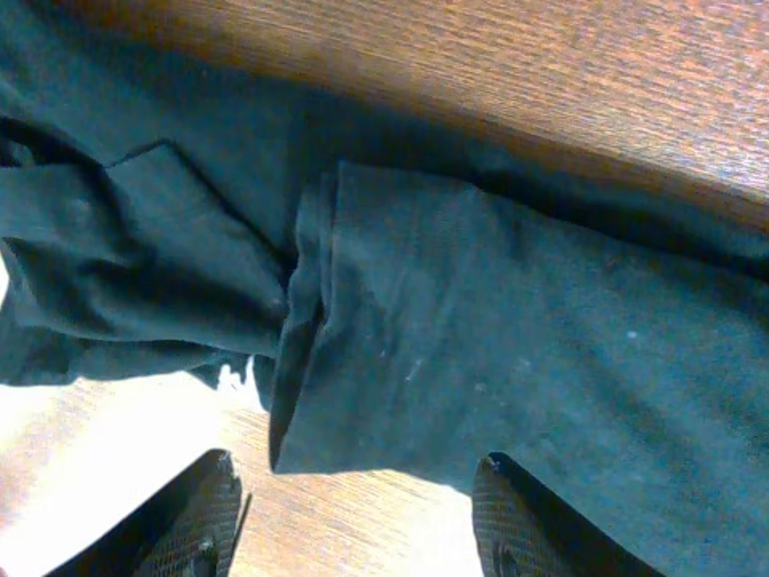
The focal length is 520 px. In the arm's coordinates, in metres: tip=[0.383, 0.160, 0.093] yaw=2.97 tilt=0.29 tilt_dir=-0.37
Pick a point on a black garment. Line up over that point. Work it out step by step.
Black garment: pixel (475, 330)
Going straight down, the gripper lands at: (421, 315)
Gap right in the picture ≈ 0.016 m
Gap up in the picture ≈ -0.004 m
Picture right, in the arm's axes = (cos(yaw), sin(yaw)) = (cos(2.97), sin(2.97)) = (-0.985, 0.171)
Picture up, in the arm's axes = (-sin(yaw), cos(yaw)) = (-0.171, -0.985)
Move = gap right * picture right + gap up * picture up = 0.016 * (-0.985, 0.171) + (-0.004) * (-0.171, -0.985) = (-0.015, 0.007) m
Goal = tip + move = (0.383, 0.160) + (-0.015, 0.007) = (0.368, 0.167) m
Distance to move = sqrt((-0.015)^2 + 0.007^2) = 0.017 m
Lined up before the move (within 0.02 m)? 0.017 < 0.02, so yes
